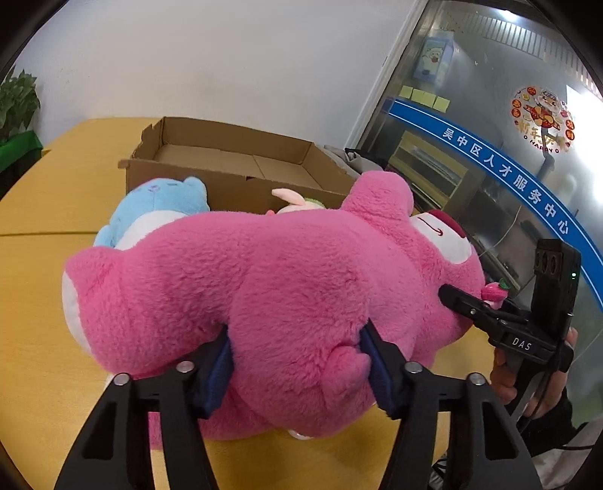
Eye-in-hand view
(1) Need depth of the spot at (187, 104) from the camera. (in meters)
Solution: 0.734
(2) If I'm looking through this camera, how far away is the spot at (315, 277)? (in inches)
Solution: 4.0
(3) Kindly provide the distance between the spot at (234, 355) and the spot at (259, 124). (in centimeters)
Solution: 107.8
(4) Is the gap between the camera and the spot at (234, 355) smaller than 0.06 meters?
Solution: nope
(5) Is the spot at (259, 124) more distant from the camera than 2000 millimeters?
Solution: nope
